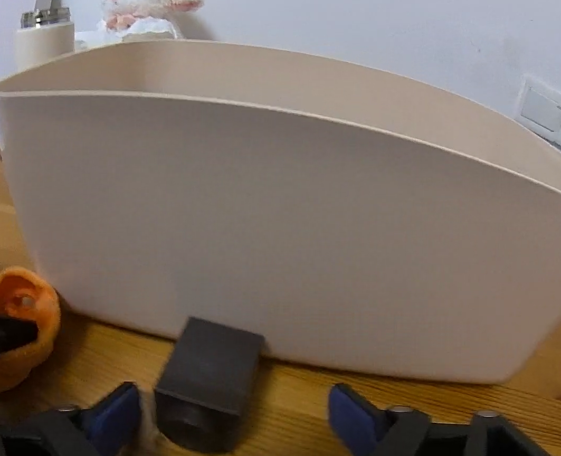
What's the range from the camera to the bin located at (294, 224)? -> 0.127 meters
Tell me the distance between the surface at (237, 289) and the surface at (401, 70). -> 0.531 meters
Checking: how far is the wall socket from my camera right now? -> 0.518 meters
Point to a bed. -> can't see any bed
